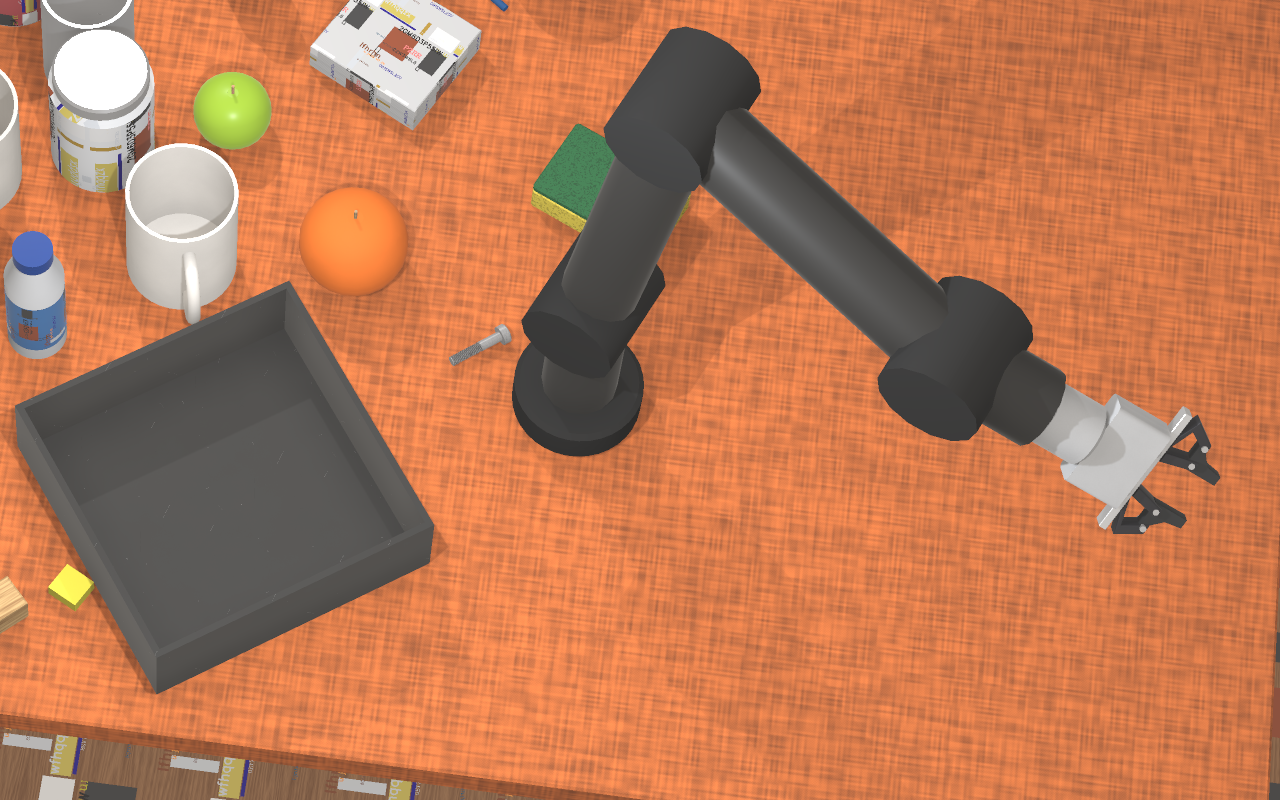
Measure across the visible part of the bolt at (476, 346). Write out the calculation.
True size ~ 5.0 cm
Opposite edges: (450, 360), (508, 331)
Apparent size = sqrt((508 - 450)**2 + (360 - 331)**2) = 65 px
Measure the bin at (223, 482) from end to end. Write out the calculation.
True size ~ 23.6 cm
Opposite edges: (78, 553), (367, 414)
Apparent size = sqrt((367 - 78)**2 + (553 - 414)**2) = 321 px
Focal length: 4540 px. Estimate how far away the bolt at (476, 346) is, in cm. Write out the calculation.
Distance from the camera = focal length * true size / apparent size = 4540 * 5.0 / 65 = 349.2 cm
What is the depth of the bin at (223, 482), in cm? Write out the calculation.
Distance from the camera = focal length * true size / apparent size = 4540 * 23.6 / 321 = 333.8 cm
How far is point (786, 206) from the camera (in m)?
3.000
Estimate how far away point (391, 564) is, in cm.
335.5
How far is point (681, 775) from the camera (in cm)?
333.9
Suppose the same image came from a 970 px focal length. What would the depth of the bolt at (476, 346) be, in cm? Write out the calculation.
Distance from the camera = focal length * true size / apparent size = 970 * 5.0 / 65 = 74.6 cm
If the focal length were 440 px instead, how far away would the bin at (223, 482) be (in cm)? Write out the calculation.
Distance from the camera = focal length * true size / apparent size = 440 * 23.6 / 321 = 32.3 cm
